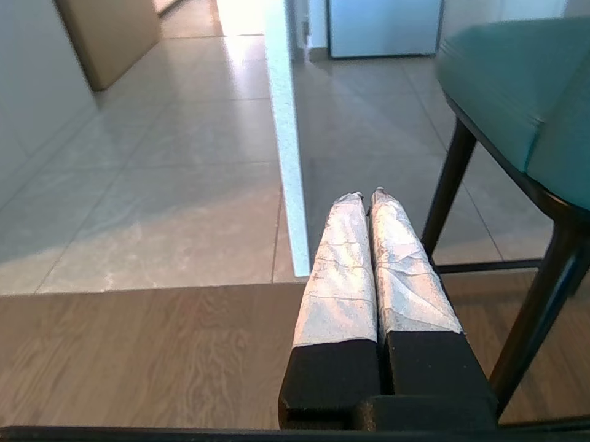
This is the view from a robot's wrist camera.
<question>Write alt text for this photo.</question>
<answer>A gripper with pale wrapped fingers above a wood and tile floor, beside a teal seat with dark legs.</answer>
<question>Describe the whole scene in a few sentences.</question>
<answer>A gripper with two fingers wrapped in pale, wrinkled material points out over an indoor floor. The floor is wood-look in the foreground and grey tile beyond, with a pale upright panel edge near the middle. A teal padded seat with dark legs stands on the right, and sunlight falls across the tiles on the left.</answer>
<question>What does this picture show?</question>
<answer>It shows an indoor view from behind a two-fingered gripper, with a teal padded seat on the right and a floor that changes from wood-look to grey tile.</answer>
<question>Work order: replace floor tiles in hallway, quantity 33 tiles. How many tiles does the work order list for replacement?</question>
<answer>The work order lists 33 tiles.</answer>
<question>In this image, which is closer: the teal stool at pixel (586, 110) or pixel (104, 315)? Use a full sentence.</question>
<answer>Between the teal stool at pixel (586, 110) and pixel (104, 315), the one closer to the camera is the teal stool at pixel (586, 110).</answer>
